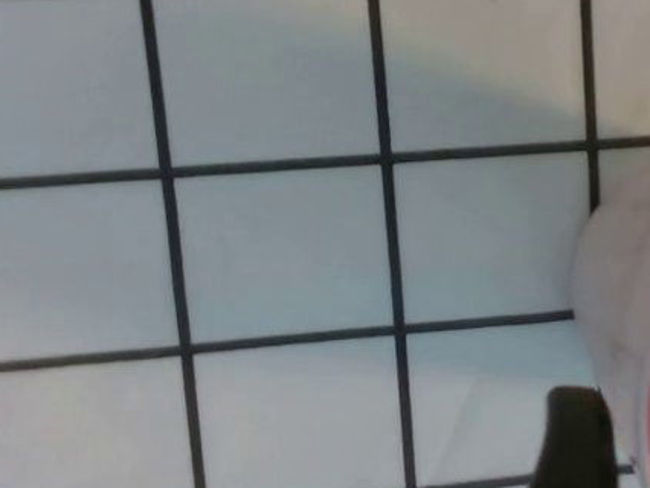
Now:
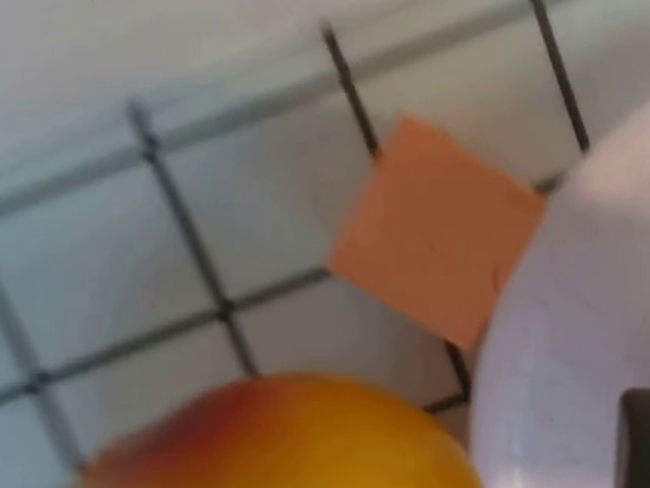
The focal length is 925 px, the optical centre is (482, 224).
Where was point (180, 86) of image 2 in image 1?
out of view
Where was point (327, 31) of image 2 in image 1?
out of view
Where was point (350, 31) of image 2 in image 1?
out of view
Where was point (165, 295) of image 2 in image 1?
out of view
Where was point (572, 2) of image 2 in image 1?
out of view
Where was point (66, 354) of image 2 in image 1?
out of view
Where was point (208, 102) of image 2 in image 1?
out of view
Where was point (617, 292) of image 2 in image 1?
out of view
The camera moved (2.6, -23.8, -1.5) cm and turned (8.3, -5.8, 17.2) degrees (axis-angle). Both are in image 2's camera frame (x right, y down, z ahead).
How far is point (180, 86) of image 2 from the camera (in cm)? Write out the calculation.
In image 1: out of view, so can't triangulate
Depth: about 25.6 cm
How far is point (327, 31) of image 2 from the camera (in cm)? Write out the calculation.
In image 1: out of view, so can't triangulate
Depth: about 25.7 cm
